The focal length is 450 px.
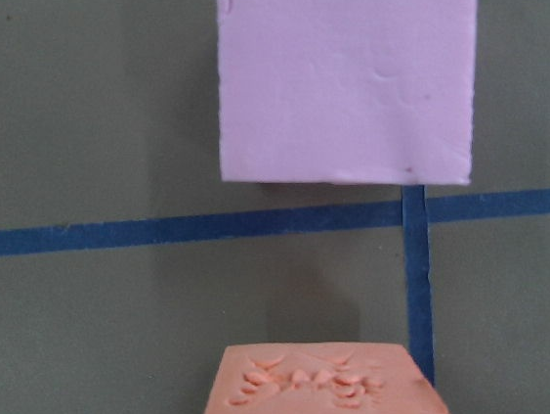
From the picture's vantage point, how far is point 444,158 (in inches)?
4.38

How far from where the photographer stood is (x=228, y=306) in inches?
6.91

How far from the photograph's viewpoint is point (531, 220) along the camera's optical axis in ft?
0.568

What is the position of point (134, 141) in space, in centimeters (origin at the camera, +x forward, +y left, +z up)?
(16.9, 5.2, 2.4)

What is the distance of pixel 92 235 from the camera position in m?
0.172

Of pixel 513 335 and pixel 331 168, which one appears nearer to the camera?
pixel 331 168

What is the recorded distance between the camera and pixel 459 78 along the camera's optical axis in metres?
0.109

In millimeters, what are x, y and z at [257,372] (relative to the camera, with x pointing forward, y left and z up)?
(131, 5, -48)

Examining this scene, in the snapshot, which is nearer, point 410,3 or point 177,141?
point 410,3

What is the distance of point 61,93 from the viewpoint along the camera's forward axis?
0.549 ft

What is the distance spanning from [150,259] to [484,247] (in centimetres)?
12.8

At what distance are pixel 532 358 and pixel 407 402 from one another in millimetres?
96

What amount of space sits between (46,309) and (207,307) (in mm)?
61

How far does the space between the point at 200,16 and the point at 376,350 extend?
13.0cm

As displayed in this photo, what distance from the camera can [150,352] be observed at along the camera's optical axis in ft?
0.581

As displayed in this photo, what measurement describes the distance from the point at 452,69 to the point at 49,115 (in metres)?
0.138

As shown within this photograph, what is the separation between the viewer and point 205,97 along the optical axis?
0.550ft

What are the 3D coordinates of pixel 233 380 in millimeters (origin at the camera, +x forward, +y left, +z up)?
(128, 12, -49)

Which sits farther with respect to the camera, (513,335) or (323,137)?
(513,335)

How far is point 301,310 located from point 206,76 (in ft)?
0.311

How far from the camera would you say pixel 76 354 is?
0.177 metres
